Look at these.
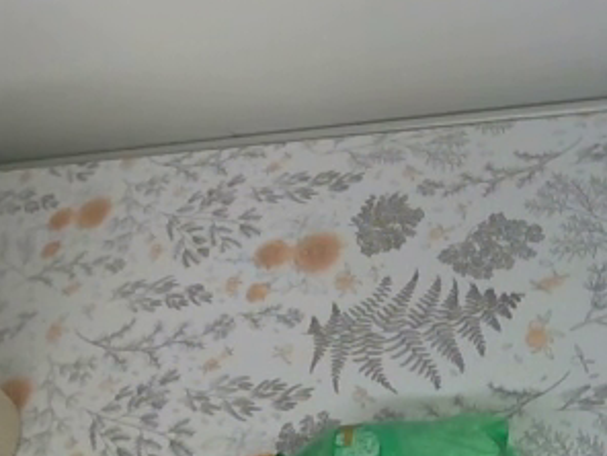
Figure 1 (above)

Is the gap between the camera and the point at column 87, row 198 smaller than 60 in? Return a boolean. true
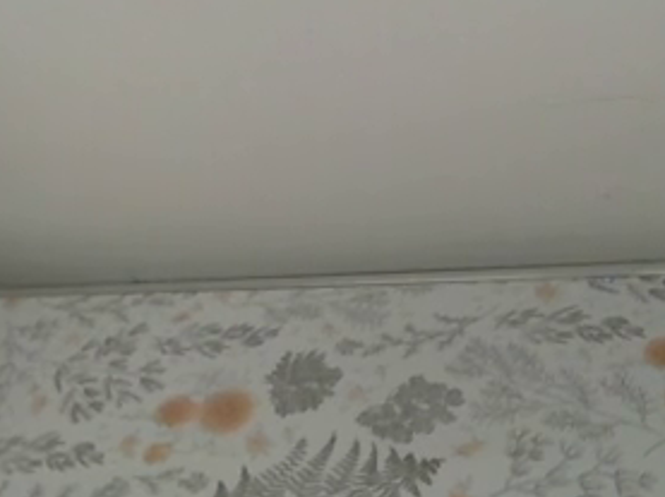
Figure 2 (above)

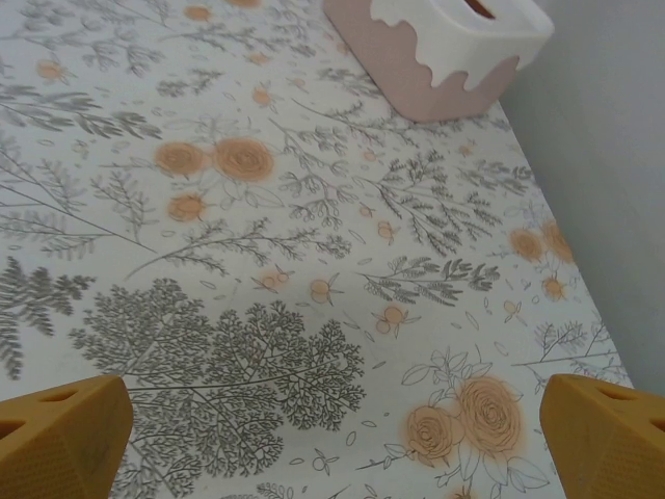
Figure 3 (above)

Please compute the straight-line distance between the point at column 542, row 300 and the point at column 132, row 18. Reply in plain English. Approximately 14.8 in.
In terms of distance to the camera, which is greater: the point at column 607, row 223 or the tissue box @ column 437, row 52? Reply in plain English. The point at column 607, row 223, I'd say.
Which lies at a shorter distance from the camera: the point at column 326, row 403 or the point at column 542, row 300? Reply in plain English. The closer one is the point at column 326, row 403.
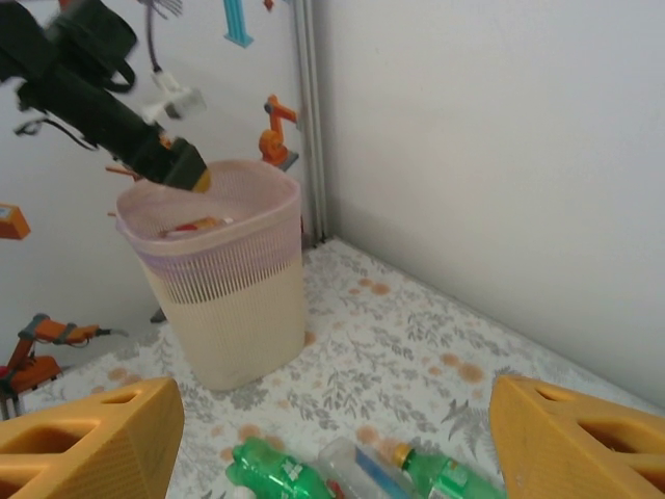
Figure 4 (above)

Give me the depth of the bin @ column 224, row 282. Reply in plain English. The depth is 21.3 in.
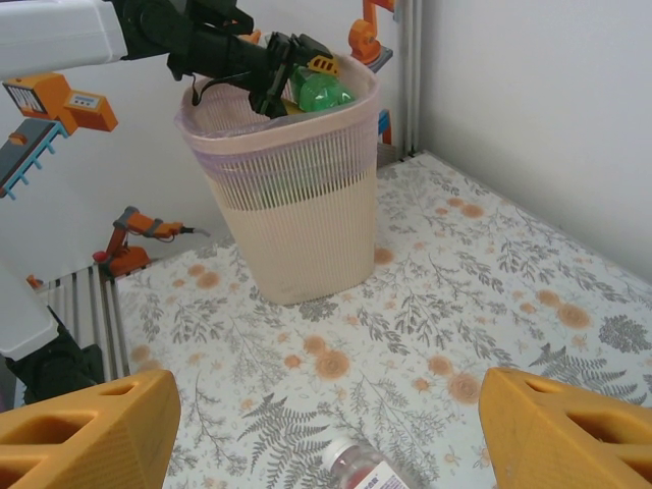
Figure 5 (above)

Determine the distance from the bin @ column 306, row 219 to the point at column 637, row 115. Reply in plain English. Best guess: 18.7 in.
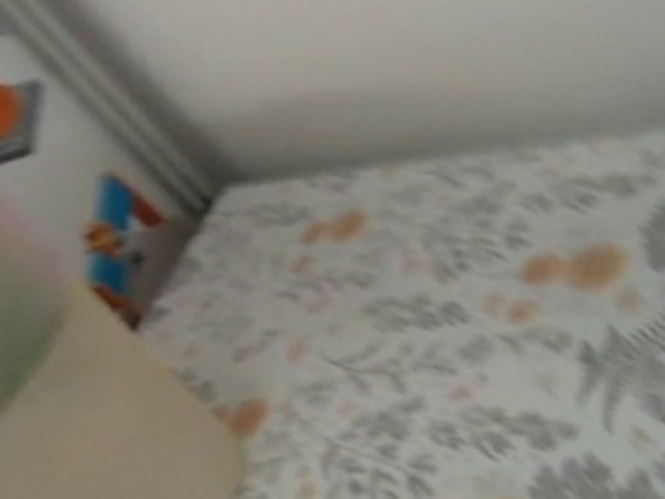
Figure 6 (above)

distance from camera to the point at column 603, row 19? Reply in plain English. The depth is 25.8 in.
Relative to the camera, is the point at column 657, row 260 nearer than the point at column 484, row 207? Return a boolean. true
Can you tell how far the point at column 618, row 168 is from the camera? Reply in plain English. It's roughly 25.5 in from the lens.
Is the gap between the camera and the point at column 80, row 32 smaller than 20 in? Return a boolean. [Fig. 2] false
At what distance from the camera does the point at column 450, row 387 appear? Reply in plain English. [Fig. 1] The camera is 21.2 in from the point at column 450, row 387.
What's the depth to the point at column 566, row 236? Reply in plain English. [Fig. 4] Looks like 25.2 in.
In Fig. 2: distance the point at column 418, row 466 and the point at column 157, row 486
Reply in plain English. I'd say 7.3 in.
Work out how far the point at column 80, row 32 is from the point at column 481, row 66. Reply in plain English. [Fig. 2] ~12.0 in
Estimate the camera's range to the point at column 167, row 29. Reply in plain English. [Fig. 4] Somewhere near 27.2 in.
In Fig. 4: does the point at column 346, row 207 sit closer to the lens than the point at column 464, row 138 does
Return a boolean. false
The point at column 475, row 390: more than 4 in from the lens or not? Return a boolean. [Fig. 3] true
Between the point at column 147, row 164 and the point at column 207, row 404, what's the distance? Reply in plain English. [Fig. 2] Just about 8.4 in.
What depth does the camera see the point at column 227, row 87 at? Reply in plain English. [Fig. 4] 31.4 in, roughly.
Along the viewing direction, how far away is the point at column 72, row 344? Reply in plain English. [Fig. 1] Depth: 27.3 in.
